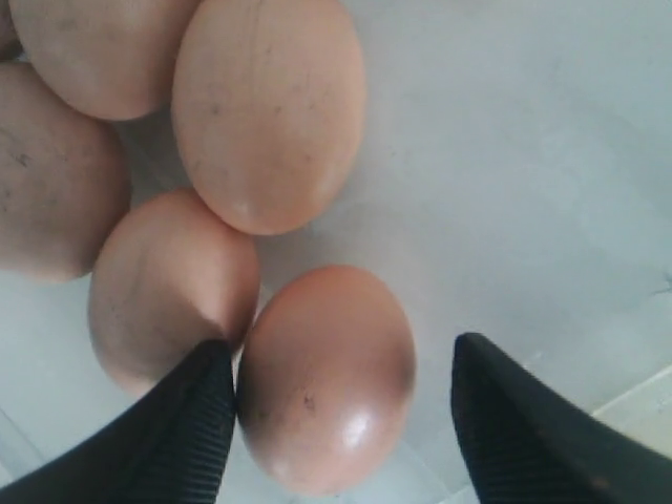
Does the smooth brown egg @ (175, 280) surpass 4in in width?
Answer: No.
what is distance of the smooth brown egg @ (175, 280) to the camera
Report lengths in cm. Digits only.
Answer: 11.3
